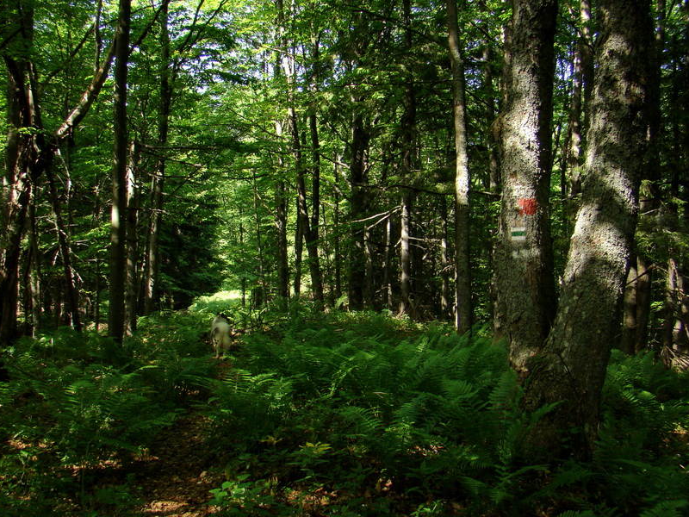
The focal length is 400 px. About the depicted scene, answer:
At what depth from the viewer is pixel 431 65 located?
9.28 meters

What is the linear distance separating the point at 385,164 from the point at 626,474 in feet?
43.9

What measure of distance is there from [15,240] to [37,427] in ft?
10.5

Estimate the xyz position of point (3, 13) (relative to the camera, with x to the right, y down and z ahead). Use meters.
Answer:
(-4.62, -3.31, 5.51)

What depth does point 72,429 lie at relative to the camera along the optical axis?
349cm

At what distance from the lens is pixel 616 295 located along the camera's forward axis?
3257mm

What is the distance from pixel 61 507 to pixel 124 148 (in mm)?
5180

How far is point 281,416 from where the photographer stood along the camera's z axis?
400cm

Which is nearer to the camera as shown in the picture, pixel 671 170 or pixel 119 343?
pixel 119 343

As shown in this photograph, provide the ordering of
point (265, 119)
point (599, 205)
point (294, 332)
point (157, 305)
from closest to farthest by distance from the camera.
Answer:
point (599, 205) → point (294, 332) → point (265, 119) → point (157, 305)

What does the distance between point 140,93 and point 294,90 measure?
443cm

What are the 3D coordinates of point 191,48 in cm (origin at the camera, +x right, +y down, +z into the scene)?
(-363, -498, 963)

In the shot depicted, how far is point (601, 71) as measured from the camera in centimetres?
336

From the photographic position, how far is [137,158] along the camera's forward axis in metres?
9.33

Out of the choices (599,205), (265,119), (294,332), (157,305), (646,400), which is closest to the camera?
(599,205)

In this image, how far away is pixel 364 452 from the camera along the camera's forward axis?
3.54m

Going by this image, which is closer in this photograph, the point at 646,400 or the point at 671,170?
the point at 646,400

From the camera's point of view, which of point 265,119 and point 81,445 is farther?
point 265,119

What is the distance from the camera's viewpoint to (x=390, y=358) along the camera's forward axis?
16.3 feet

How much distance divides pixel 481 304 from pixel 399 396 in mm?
18532

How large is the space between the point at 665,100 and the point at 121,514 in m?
11.5

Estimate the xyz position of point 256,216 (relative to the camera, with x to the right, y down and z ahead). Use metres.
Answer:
(-4.06, -1.92, 18.64)

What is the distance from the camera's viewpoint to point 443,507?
9.65ft
